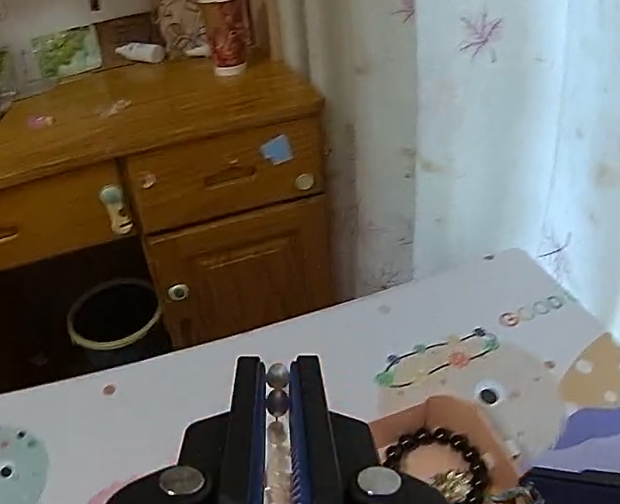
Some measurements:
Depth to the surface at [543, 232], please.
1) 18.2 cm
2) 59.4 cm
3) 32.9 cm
2)
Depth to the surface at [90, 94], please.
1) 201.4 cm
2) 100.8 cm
2)
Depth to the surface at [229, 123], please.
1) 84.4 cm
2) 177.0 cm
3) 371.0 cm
1)
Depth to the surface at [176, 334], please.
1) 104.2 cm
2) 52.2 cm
1)
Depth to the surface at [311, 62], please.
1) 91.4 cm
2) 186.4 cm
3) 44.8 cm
1)
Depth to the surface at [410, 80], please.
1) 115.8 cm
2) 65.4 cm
2)
